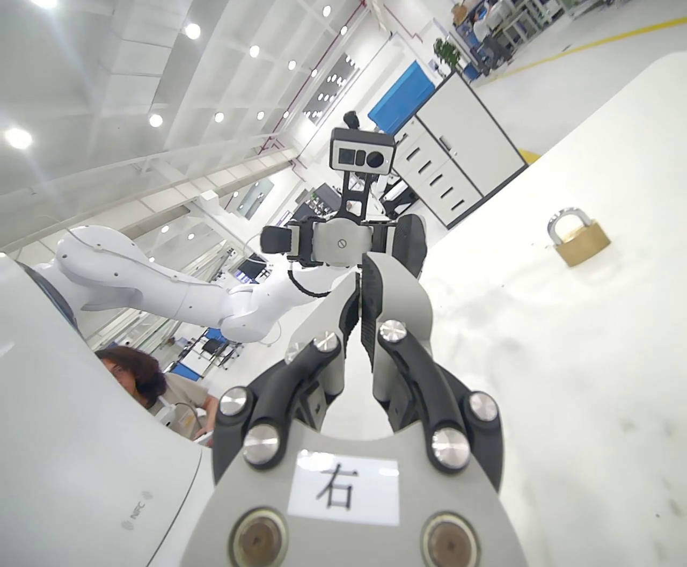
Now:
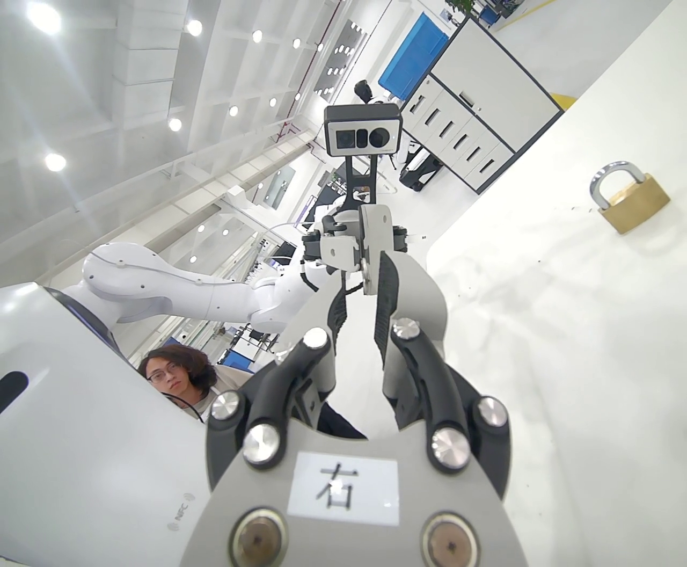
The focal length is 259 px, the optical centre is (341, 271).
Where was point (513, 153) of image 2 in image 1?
[481, 197]
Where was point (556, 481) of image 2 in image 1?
[515, 471]
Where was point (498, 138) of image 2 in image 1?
[470, 182]
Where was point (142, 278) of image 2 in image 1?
[117, 266]
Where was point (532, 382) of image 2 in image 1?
[494, 387]
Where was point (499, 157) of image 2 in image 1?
[469, 198]
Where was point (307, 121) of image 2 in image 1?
[292, 139]
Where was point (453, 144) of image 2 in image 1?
[430, 181]
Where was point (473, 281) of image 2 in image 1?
[444, 301]
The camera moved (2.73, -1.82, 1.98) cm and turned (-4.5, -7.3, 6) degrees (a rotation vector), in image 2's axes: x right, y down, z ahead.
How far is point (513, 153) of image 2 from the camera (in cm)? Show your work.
In image 1: (481, 197)
Lens distortion: too large to triangulate
Depth by eye ~ 159.5 cm
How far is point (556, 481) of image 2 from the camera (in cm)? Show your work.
In image 1: (515, 471)
Lens distortion: too large to triangulate
Depth by eye ~ 16.0 cm
